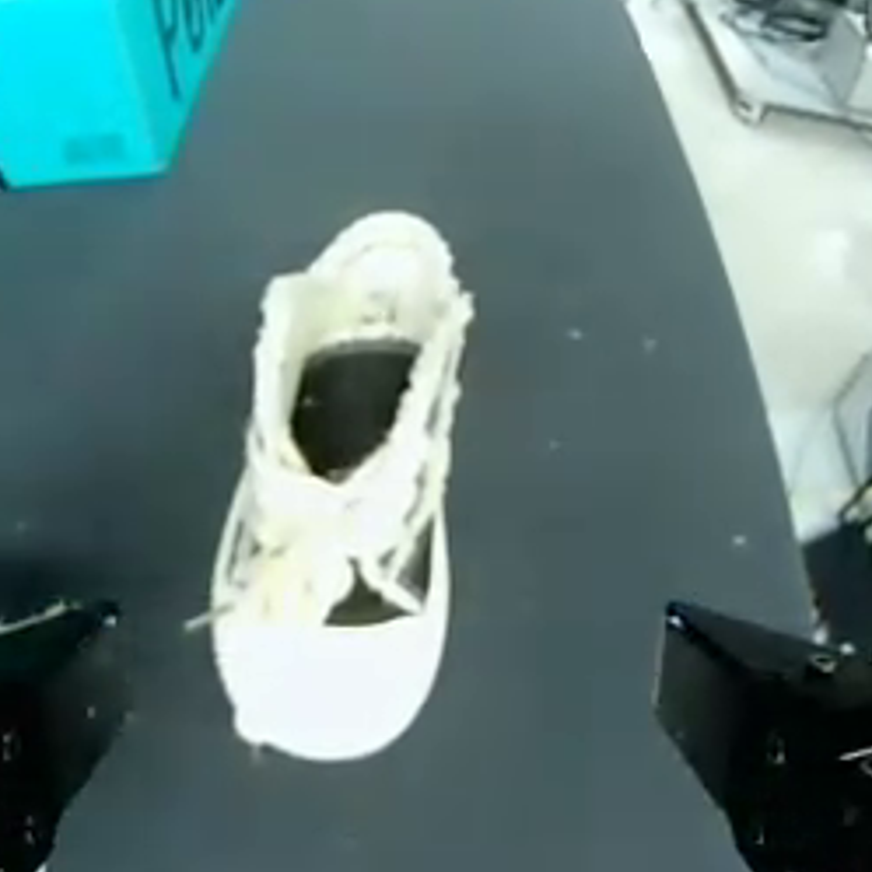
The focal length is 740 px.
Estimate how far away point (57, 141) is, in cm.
45.7
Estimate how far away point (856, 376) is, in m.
1.022
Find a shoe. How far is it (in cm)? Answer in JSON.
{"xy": [334, 576], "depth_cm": 26.1}
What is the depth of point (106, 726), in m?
0.092
